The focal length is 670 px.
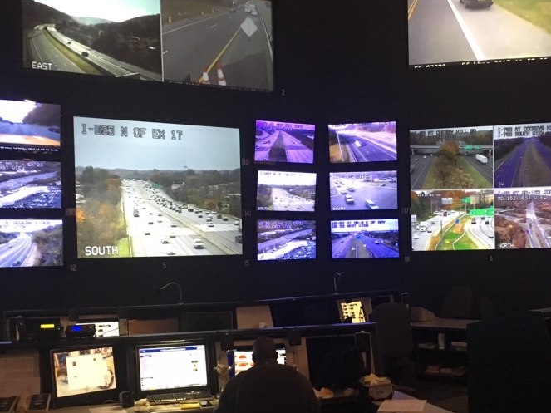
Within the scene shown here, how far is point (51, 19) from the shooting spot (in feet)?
24.5

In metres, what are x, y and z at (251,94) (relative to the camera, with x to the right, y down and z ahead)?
(-0.30, -1.41, 8.75)

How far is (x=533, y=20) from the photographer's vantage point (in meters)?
8.98

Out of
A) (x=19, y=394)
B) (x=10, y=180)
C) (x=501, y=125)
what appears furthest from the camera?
(x=501, y=125)

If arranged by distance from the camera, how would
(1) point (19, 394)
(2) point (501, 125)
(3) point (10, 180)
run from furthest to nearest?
(2) point (501, 125), (3) point (10, 180), (1) point (19, 394)

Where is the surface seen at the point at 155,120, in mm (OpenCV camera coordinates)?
(-1382, -991, 8044)

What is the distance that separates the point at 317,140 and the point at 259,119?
952mm

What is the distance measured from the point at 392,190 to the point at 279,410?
5751 mm

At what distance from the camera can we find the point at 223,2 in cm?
860

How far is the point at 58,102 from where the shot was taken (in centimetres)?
747

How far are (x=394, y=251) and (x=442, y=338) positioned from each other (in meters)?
1.44

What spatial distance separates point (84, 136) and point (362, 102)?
12.5 feet

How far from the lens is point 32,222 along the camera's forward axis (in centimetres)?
709

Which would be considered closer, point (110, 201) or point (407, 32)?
point (110, 201)

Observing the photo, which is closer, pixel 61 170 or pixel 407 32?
pixel 61 170

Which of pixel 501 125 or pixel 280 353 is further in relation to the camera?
pixel 501 125

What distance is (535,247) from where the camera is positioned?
879 cm

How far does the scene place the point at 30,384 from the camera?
4298mm

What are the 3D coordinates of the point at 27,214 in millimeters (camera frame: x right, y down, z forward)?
(-2525, 97, 7060)

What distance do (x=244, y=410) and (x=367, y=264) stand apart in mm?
5607

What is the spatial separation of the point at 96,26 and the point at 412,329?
5.16 metres

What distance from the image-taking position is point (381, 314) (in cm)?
731

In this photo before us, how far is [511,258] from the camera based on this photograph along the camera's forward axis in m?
8.88
